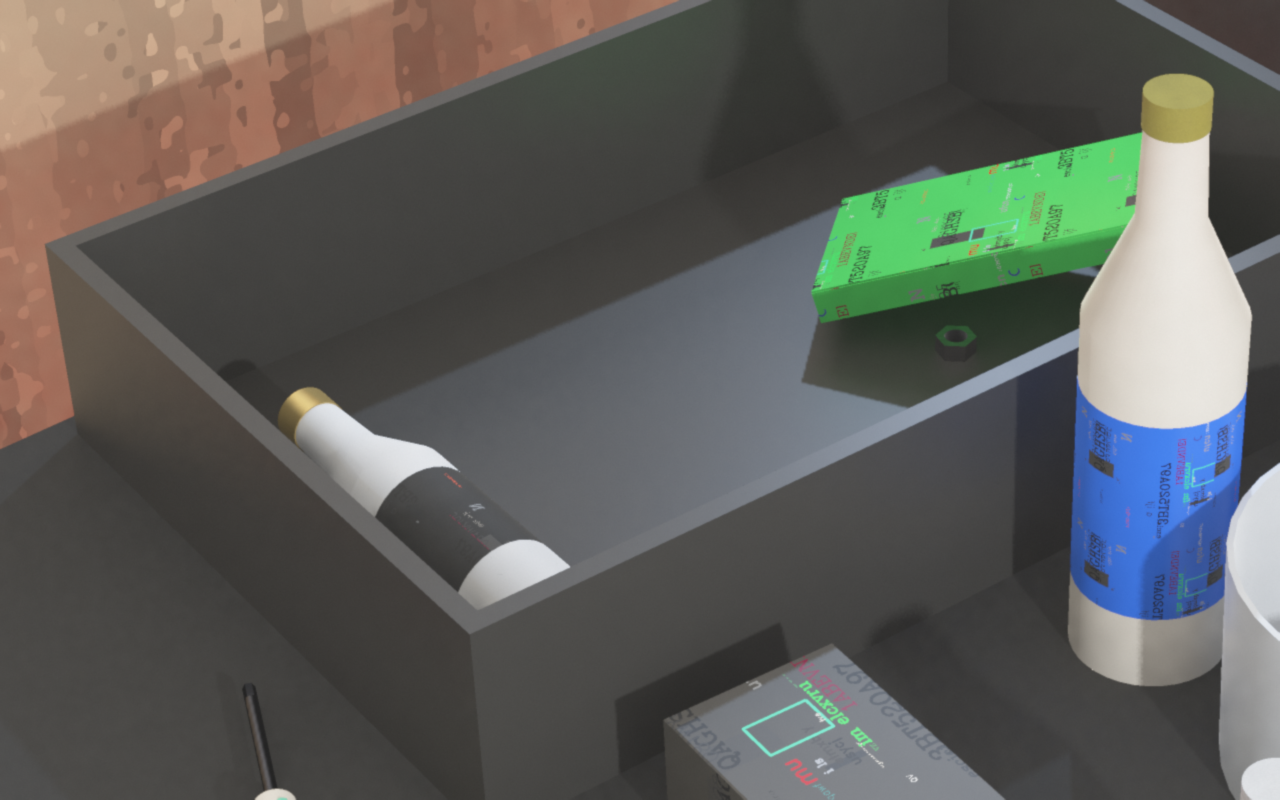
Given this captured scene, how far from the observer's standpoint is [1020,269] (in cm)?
177.9

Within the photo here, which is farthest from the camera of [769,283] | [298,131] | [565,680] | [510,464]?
[298,131]

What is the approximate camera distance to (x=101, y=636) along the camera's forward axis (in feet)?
5.43

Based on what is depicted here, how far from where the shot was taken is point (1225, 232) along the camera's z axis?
1.88 metres

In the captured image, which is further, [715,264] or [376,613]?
[715,264]

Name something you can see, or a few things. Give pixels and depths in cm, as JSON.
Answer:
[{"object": "book", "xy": [978, 229], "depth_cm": 181.3}]

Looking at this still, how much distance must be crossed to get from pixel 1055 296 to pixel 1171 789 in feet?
1.31

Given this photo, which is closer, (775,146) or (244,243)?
(244,243)

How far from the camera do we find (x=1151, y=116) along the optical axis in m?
1.45

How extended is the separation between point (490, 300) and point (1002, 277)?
0.29 m

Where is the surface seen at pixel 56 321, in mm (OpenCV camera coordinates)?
(-348, -47, 2013)

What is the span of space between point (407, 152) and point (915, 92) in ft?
1.20

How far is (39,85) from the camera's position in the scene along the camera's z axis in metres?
1.93

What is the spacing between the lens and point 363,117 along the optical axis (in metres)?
2.10

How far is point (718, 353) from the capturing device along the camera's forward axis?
71.91 inches

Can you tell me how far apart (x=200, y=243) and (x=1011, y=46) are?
0.51 meters

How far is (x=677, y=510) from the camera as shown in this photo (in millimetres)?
1714

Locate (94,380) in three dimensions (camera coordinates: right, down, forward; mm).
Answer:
(-281, -10, 1742)
